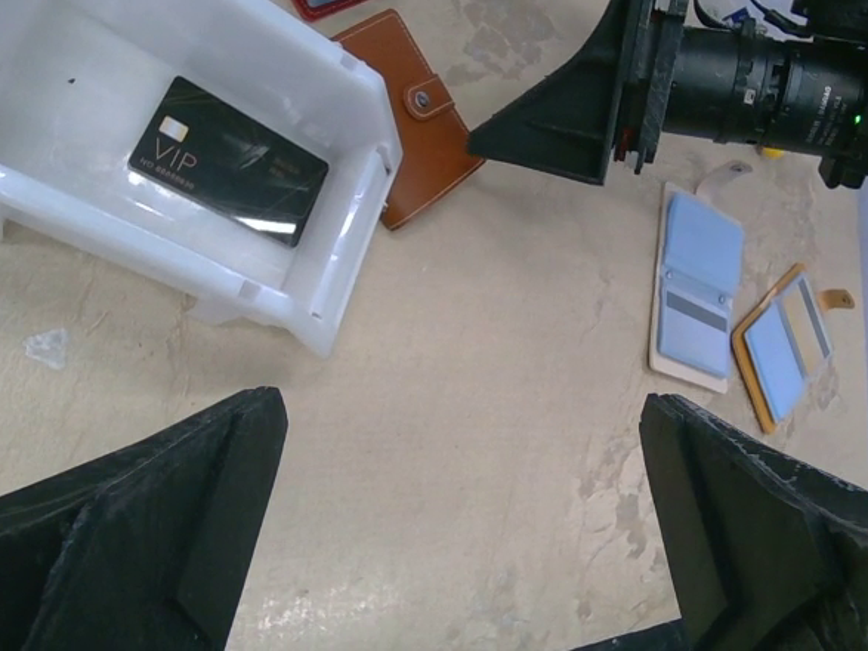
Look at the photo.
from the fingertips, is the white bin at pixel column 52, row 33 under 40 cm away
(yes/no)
yes
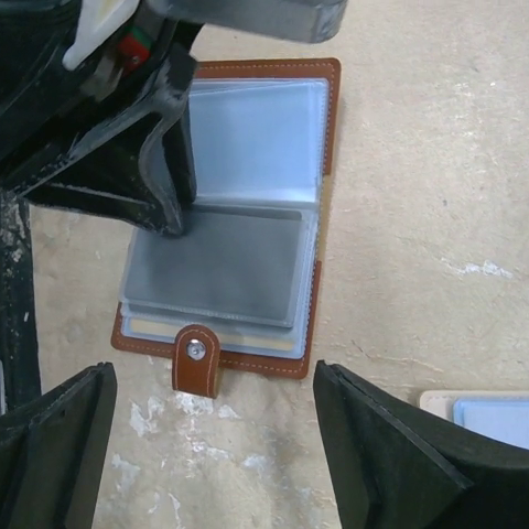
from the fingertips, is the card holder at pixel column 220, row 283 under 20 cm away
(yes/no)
yes
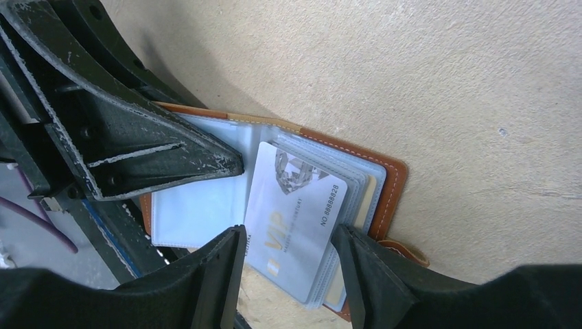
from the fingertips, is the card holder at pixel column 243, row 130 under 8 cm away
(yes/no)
yes
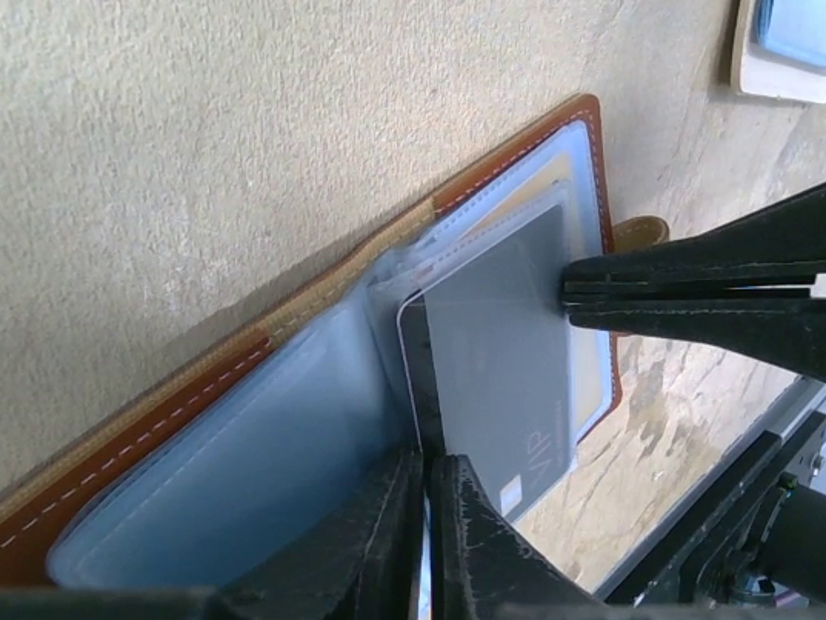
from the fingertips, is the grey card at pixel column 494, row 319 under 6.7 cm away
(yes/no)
yes
